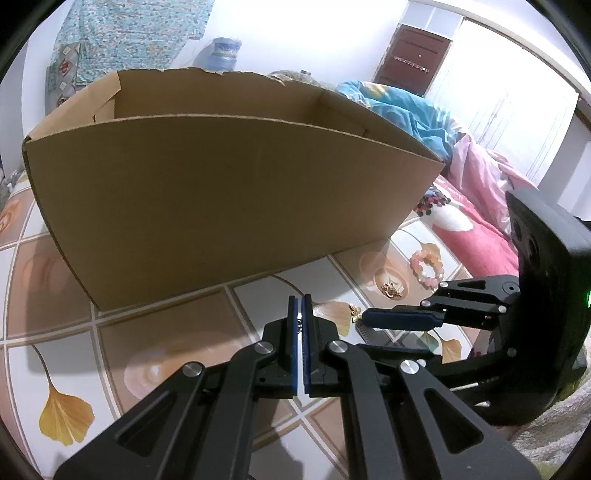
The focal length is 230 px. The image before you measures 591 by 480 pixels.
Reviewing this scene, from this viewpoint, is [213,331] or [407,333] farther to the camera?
[407,333]

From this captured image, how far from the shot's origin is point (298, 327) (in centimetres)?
10.0

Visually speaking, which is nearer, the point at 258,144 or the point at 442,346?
the point at 258,144

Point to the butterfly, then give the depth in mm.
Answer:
(355, 312), 167 mm

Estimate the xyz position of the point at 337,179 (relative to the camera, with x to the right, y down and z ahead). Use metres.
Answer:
(0.023, -0.037, 0.117)

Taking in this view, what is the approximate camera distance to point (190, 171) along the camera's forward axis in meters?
0.072

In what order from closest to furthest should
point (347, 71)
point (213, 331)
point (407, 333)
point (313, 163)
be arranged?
point (313, 163)
point (213, 331)
point (407, 333)
point (347, 71)

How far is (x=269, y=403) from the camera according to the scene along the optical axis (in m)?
0.105

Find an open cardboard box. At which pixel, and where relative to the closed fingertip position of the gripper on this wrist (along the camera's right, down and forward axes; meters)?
(222,207), offset (-0.032, -0.053, -0.036)

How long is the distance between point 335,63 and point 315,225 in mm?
2688

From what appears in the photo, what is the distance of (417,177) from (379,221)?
54mm

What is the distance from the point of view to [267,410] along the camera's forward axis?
102mm

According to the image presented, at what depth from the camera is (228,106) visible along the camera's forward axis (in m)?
0.237

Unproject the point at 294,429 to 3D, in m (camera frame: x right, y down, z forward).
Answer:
(0.000, 0.101, 0.097)

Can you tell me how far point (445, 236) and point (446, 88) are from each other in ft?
8.780

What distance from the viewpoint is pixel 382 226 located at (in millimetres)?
214

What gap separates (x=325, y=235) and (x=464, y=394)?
141 millimetres

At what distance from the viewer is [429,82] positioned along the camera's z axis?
1769 mm

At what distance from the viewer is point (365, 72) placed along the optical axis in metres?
2.123
